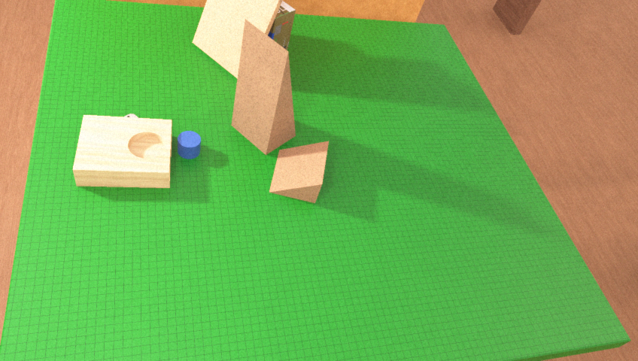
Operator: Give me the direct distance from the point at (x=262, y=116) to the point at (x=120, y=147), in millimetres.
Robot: 199 mm
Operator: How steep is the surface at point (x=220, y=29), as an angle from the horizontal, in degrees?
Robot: 69 degrees
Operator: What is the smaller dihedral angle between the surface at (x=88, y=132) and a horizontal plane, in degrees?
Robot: 0 degrees
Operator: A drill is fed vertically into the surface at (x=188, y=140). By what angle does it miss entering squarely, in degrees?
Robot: 0 degrees
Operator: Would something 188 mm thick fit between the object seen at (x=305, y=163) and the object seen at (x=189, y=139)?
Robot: no
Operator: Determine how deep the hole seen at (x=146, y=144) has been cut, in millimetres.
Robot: 14 mm
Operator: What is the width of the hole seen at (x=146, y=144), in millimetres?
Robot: 49 mm
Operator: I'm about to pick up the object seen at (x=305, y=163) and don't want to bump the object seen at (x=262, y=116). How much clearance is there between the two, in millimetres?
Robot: 5 mm
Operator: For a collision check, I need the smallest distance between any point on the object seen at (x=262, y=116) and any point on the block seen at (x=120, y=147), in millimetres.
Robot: 94 mm
